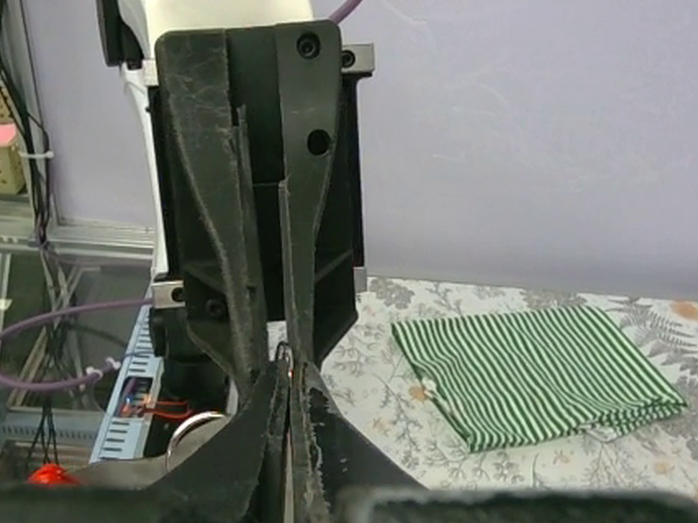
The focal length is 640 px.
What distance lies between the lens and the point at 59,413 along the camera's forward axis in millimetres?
607

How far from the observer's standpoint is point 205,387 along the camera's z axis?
63.4cm

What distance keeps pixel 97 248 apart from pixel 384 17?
1.549 ft

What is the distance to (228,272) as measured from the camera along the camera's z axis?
0.568ft

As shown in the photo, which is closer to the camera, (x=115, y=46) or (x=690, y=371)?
(x=115, y=46)

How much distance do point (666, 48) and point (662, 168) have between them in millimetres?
159

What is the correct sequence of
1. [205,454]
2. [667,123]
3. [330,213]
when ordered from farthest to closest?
[667,123]
[330,213]
[205,454]

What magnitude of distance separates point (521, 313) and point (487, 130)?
0.236 meters

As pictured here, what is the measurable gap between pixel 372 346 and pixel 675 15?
51.0cm

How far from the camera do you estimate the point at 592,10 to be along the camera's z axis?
0.761 metres

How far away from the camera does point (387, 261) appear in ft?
3.090

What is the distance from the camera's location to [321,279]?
22.2 cm

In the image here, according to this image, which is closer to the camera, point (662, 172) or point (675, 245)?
point (662, 172)

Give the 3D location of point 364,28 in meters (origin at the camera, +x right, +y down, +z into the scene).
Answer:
(0.017, -0.269, 0.759)

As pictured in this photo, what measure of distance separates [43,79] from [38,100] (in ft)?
0.090

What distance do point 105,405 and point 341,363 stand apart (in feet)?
0.847

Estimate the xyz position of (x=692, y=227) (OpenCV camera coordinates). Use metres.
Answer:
(0.476, -0.047, 0.932)

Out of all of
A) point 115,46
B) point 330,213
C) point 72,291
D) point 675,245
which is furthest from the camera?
point 675,245

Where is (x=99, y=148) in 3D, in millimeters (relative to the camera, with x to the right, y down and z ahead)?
(-327, -148, 821)

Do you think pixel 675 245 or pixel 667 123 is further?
pixel 675 245

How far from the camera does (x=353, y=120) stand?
0.758 feet

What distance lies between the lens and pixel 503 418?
66.9cm

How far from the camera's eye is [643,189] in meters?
0.894
